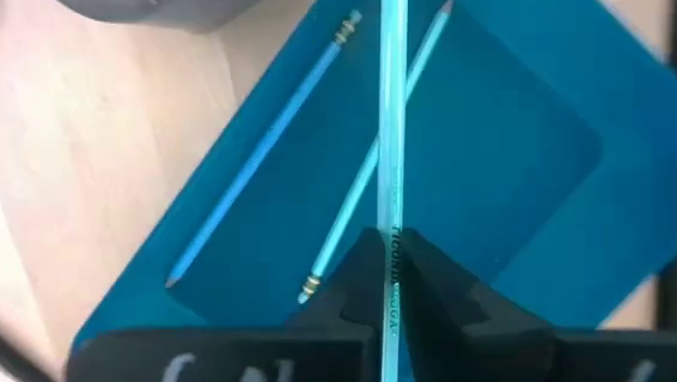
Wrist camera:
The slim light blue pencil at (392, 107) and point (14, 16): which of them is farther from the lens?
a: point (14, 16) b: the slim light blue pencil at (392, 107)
a
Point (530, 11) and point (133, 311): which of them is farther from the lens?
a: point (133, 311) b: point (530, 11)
a
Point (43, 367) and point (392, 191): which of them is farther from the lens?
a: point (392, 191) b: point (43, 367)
b
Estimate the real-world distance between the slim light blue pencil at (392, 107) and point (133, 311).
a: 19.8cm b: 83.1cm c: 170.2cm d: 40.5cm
a
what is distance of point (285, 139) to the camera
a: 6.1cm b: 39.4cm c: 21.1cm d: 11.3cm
c
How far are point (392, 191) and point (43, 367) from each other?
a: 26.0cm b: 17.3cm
a
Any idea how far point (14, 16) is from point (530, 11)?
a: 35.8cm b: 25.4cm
b
